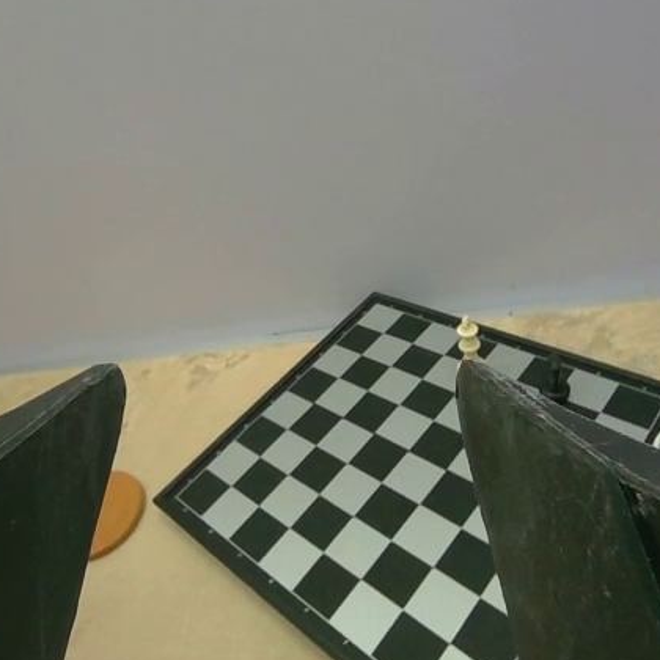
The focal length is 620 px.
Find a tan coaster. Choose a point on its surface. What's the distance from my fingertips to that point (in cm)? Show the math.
Where the fingertips would meet: at (286, 376), depth ≈ 14.9 cm
Tan coaster: at (124, 500), depth ≈ 56.0 cm
Ahead = object depth - fingertip depth = 56.0 - 14.9 = 41.1 cm
Right of the fingertips ≈ -15.1 cm
Down from the fingertips ≈ 16.3 cm
Total distance = √(ahead² + right² + down²) = √(41.1² + (-15.1)² + 16.3²) = 46.7 cm
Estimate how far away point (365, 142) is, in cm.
57.1
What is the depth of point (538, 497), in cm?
9.9
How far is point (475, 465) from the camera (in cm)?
13.4
